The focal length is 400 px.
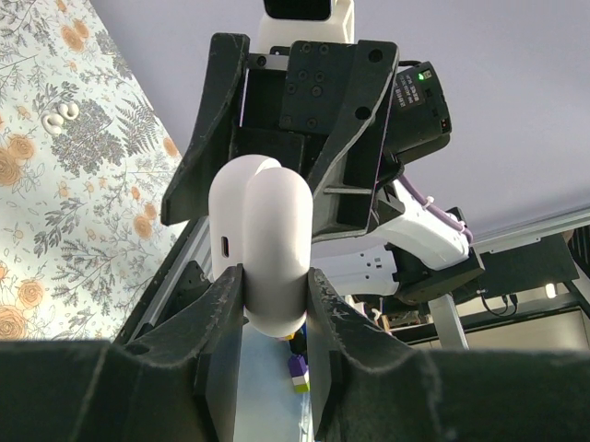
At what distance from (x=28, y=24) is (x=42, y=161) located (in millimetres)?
203

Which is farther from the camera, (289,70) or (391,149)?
(391,149)

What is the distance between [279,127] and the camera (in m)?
0.232

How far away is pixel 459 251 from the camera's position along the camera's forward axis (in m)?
0.489

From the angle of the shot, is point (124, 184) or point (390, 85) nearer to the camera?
point (390, 85)

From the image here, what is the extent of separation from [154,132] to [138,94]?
7.3 cm

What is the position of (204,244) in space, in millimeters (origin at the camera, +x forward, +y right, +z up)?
(760, -176, -46)

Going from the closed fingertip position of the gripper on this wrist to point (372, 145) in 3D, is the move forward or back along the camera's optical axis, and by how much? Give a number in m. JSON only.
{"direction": "forward", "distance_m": 0.062}

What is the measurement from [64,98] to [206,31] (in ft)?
0.944

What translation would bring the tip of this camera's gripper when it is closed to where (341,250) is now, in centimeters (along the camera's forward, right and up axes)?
(72.4, 10.9, -4.4)

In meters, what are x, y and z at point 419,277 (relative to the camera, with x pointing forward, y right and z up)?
(0.537, 0.167, -0.076)

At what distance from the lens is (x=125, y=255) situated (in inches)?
21.56

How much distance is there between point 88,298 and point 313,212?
395mm

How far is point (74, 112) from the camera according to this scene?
529 millimetres

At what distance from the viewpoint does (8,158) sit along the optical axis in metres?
0.420

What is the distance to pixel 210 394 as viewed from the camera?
0.233 ft

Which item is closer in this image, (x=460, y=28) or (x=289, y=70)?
(x=289, y=70)

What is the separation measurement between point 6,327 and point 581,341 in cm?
507.3

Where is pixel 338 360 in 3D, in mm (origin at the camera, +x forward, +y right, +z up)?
(66, 7, -23)

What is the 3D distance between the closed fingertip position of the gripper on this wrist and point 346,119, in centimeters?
8.9

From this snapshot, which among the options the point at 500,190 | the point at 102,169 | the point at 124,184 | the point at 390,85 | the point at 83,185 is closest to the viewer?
the point at 390,85

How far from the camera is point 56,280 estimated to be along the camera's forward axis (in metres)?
0.429

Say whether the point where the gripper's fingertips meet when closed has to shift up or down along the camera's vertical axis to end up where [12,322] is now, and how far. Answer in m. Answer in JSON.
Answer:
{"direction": "down", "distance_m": 0.078}

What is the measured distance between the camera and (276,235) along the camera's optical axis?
12.7 cm

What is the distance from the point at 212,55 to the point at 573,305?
17.329ft

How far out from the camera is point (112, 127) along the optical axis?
24.01 inches

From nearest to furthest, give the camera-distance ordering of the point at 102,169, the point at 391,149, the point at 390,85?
1. the point at 390,85
2. the point at 391,149
3. the point at 102,169
